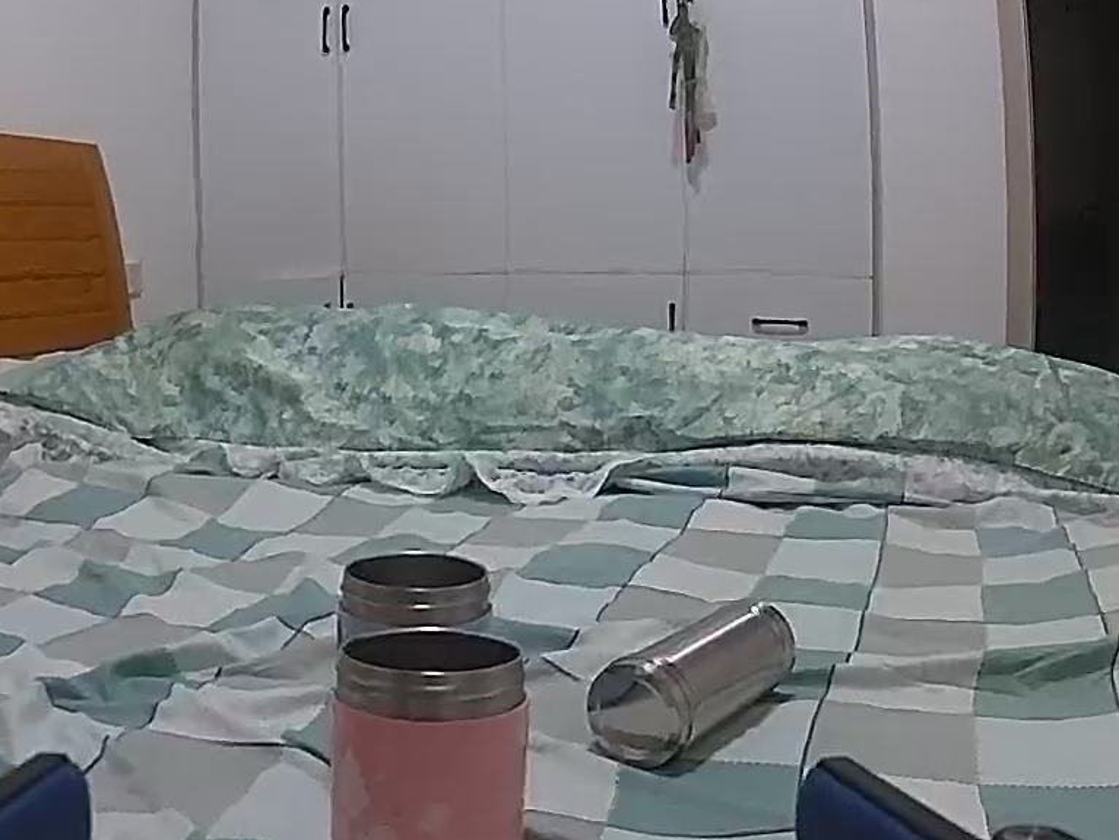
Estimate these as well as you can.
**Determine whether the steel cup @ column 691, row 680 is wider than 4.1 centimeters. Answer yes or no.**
yes

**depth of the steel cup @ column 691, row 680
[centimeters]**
59.2

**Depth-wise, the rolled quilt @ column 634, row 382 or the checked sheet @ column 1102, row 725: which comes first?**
checked sheet

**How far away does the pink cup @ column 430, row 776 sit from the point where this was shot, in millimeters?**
410

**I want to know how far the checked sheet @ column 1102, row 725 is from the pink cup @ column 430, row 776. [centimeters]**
42.3

